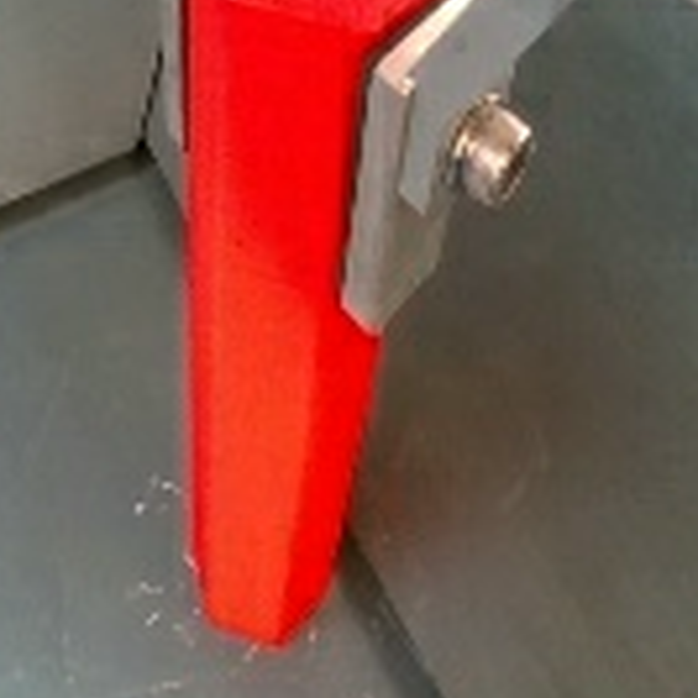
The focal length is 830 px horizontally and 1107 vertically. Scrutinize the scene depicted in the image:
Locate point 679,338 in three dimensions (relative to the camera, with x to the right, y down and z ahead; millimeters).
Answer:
(74, -2, 197)

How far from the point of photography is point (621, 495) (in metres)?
0.198

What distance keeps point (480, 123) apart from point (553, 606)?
4.49 inches

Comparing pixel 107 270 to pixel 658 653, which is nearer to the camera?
pixel 658 653

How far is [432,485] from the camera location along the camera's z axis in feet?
0.725

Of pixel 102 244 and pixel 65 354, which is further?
pixel 102 244

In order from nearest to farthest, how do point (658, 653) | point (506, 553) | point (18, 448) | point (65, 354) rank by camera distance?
point (658, 653), point (506, 553), point (18, 448), point (65, 354)

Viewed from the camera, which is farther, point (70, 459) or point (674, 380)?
point (70, 459)

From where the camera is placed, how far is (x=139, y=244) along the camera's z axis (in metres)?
0.294

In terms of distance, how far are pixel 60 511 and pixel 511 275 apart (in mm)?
138

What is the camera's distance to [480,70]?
0.111 metres

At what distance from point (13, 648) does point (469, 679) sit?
0.396ft

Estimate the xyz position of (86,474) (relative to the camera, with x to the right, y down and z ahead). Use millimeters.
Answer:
(-80, 29, 244)

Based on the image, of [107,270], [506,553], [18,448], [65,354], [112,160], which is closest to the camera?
[506,553]

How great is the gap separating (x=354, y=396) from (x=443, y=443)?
5.7 centimetres

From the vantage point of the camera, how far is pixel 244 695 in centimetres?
21.6

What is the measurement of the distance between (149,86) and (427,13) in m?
0.211

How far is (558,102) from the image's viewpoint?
22.1 cm

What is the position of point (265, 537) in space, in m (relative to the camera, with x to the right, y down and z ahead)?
(-0.020, 0.033, 0.191)

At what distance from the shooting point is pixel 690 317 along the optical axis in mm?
197

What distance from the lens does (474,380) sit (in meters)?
0.220

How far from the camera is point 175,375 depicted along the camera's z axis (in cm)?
26.7
